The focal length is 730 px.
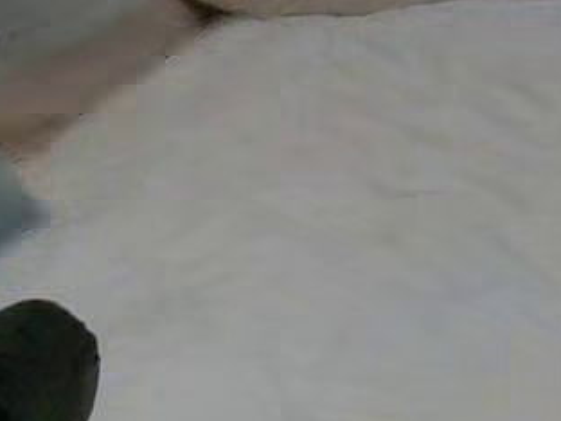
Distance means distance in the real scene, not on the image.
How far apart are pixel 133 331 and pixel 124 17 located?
2.106 ft

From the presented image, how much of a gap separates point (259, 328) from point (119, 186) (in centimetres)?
27.9

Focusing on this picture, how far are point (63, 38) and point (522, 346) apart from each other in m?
0.67

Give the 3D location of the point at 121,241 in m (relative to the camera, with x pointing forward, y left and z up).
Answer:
(0.565, 0.124, -0.026)

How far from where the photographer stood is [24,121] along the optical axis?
2.572ft

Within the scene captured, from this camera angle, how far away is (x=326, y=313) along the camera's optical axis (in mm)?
443

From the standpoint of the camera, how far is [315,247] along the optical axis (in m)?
0.52

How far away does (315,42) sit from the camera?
1000 mm

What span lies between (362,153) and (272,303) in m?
0.24

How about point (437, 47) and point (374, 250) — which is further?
point (437, 47)

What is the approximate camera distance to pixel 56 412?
83 mm

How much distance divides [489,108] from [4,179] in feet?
1.47

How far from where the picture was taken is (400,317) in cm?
42.9

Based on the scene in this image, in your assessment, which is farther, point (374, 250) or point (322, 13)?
point (322, 13)

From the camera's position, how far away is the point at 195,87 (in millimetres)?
906

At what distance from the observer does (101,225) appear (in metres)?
0.60

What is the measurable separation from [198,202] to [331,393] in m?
0.27

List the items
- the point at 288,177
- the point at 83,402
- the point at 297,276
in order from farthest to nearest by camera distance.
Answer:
the point at 288,177, the point at 297,276, the point at 83,402

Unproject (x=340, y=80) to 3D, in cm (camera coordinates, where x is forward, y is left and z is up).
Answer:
(85.2, -6.9, 14.8)

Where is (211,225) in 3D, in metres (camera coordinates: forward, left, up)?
(0.570, 0.054, -0.013)

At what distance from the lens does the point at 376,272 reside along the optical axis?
478 mm

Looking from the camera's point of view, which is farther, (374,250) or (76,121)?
(76,121)

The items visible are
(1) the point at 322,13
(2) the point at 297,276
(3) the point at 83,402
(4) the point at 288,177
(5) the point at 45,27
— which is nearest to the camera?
(3) the point at 83,402
